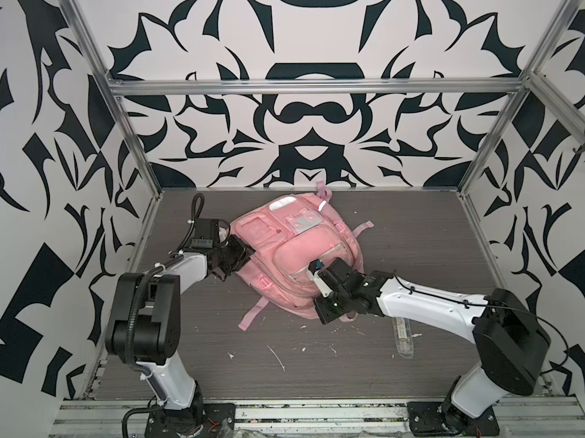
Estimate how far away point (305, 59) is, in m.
0.92
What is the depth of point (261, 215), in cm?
105.0
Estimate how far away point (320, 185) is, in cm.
126.5
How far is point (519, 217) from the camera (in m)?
0.99
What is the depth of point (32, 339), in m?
0.71
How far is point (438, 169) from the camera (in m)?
1.24
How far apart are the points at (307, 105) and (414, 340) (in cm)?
75.8
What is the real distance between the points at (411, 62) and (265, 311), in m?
0.82
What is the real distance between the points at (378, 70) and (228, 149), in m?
0.55
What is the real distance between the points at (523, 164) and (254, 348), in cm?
95.0
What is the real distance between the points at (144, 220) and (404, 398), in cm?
102.4
